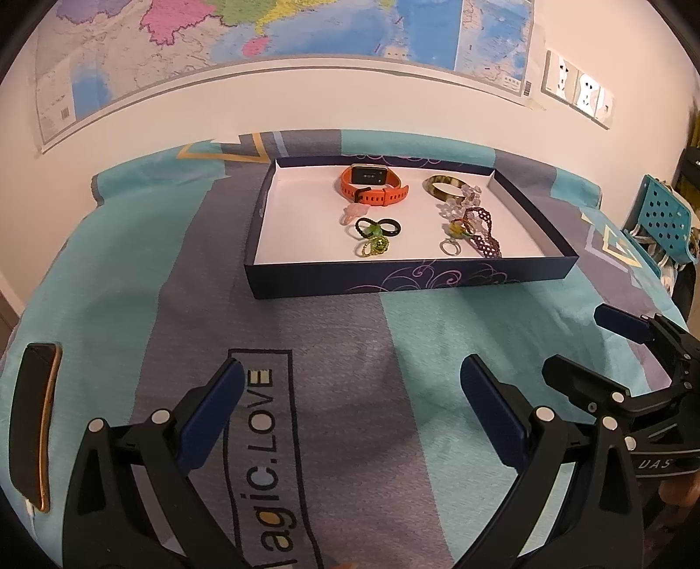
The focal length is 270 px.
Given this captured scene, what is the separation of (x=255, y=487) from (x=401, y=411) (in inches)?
3.45

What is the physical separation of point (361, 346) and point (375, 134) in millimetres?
307

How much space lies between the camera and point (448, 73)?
28.4 centimetres

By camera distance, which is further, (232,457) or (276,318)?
(276,318)

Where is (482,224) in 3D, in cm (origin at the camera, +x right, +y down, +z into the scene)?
(13.8, -6.1, 25.7)

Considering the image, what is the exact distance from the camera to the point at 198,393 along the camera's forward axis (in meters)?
0.075

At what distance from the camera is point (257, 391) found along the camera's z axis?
135 mm

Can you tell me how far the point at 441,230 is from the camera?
0.247 meters

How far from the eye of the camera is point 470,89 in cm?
30.1

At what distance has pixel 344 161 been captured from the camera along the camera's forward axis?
0.967 feet

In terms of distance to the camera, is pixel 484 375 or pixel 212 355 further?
pixel 212 355

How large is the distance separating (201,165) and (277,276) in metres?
0.281

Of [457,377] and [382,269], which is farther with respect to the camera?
[382,269]

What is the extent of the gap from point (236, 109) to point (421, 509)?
449 mm

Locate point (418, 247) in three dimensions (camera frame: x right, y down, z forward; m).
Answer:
(0.058, -0.030, 0.227)

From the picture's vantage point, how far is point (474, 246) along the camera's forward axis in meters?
0.237

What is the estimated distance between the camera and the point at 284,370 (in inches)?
5.73

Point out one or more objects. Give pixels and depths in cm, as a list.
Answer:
- navy tray [411,280]: 18.5 cm
- bedspread [341,350]: 15.8 cm
